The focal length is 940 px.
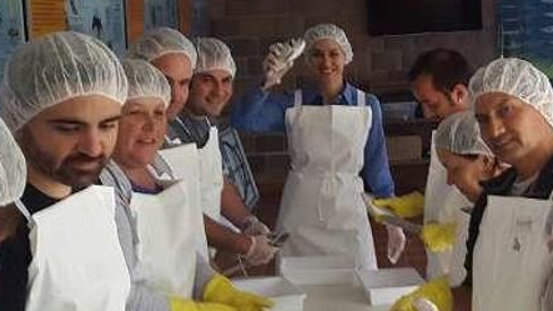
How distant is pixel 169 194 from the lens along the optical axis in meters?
2.42

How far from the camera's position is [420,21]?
7.81 meters

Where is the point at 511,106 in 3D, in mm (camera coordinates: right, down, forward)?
(520, -108, 2063)

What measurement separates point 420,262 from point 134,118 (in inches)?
146

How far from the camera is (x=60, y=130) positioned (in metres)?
1.69

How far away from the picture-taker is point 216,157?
12.1 ft

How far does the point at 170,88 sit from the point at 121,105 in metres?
0.89

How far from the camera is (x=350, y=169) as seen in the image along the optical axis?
4047 mm

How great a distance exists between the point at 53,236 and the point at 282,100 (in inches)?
111

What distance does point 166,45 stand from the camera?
3046mm

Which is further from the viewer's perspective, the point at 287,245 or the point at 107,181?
the point at 287,245

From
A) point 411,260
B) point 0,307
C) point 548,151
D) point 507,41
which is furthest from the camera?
point 507,41

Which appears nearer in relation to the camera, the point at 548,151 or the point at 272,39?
the point at 548,151

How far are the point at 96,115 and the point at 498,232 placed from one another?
908 millimetres

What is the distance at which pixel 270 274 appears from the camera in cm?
513

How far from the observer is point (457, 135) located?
258 centimetres

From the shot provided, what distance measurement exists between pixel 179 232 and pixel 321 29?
193 cm

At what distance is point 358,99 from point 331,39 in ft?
0.92

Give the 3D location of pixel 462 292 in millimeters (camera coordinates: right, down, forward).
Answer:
(470, 347, 2338)

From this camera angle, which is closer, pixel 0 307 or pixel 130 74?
pixel 0 307

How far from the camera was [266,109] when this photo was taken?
4.30 metres

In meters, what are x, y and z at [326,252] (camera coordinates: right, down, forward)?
(0.22, 0.42, 4.05)

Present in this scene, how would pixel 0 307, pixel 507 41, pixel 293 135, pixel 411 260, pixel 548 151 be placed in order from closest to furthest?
pixel 0 307 → pixel 548 151 → pixel 293 135 → pixel 411 260 → pixel 507 41
